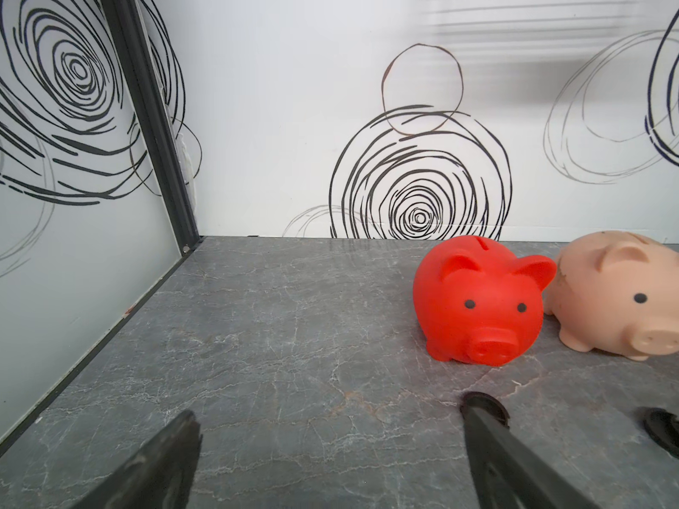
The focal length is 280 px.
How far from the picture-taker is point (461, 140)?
0.47 metres

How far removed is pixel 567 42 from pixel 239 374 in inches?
22.62

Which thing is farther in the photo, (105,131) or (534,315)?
(105,131)

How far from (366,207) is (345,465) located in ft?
1.28

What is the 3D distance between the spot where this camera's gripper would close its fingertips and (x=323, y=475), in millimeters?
140

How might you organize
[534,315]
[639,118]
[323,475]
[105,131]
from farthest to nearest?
[639,118] > [105,131] > [534,315] > [323,475]

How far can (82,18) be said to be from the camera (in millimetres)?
342

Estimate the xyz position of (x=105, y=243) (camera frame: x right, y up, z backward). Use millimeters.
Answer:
(-310, 13, -366)

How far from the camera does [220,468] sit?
0.20 metres

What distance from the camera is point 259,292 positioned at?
14.58 inches

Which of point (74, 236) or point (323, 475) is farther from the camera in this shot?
point (74, 236)

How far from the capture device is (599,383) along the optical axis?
0.854 ft

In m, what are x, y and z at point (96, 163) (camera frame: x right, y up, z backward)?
(-0.316, 0.111, -0.359)

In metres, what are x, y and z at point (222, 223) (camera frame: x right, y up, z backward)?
(-0.232, 0.057, -0.556)

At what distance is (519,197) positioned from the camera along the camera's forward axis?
0.50 meters

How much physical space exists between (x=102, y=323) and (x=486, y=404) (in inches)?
17.01

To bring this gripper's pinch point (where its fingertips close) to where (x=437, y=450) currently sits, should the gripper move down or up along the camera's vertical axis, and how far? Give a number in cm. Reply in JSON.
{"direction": "down", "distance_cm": 8.5}

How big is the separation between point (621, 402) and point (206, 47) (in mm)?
634

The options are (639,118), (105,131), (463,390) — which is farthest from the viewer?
(639,118)

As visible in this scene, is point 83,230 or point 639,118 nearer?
point 83,230

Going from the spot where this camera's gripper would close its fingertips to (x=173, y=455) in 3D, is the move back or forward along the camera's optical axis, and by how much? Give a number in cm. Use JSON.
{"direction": "back", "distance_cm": 1.7}

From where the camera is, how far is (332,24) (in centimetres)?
41.1

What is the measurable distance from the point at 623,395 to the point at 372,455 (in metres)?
0.22

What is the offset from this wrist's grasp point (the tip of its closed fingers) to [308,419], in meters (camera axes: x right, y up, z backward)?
(-0.023, -0.075, -0.137)

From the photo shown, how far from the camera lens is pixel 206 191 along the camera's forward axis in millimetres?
531

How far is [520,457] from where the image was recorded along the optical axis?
7.1 centimetres

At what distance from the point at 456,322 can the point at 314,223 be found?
35.5cm
